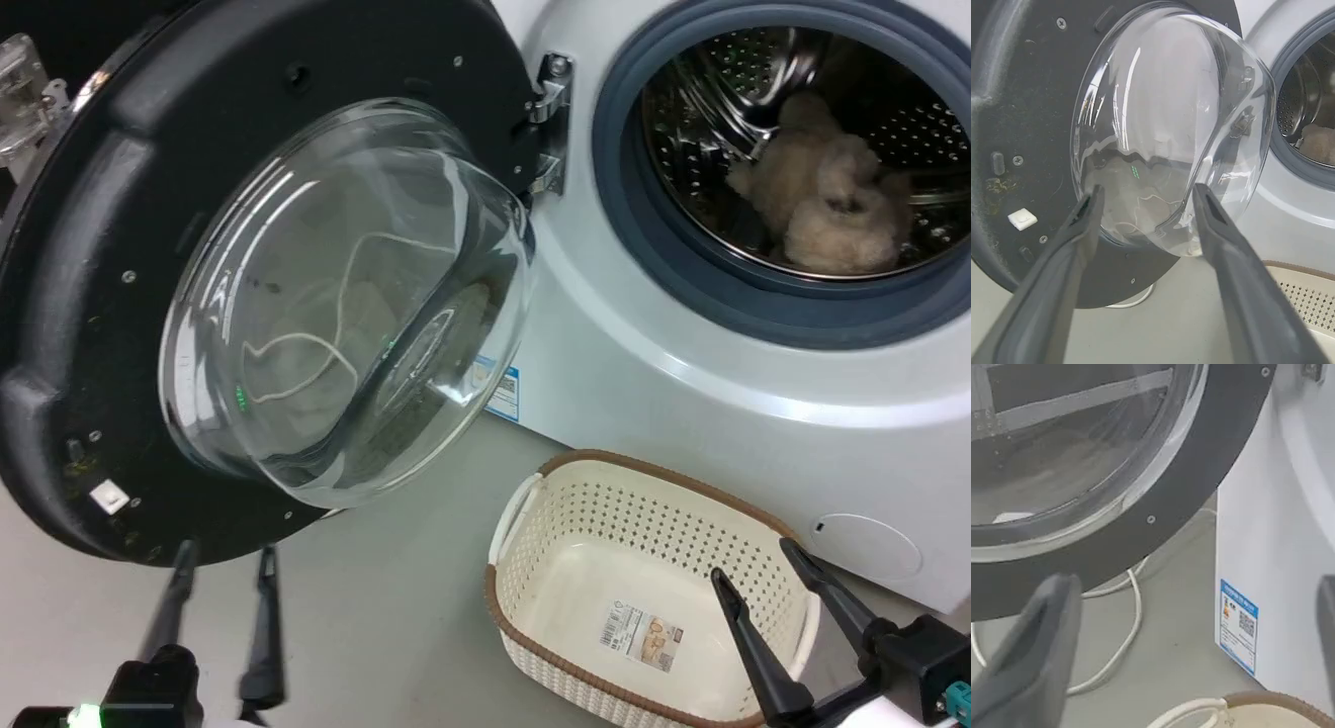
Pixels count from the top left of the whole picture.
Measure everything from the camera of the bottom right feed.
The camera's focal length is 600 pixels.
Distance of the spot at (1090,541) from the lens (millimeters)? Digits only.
484
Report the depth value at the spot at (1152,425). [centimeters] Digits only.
41.2
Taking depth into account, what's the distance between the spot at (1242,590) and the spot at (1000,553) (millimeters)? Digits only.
343
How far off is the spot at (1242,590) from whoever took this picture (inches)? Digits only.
26.4
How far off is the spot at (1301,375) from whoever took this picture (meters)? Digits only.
0.508
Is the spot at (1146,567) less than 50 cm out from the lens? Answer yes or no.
no
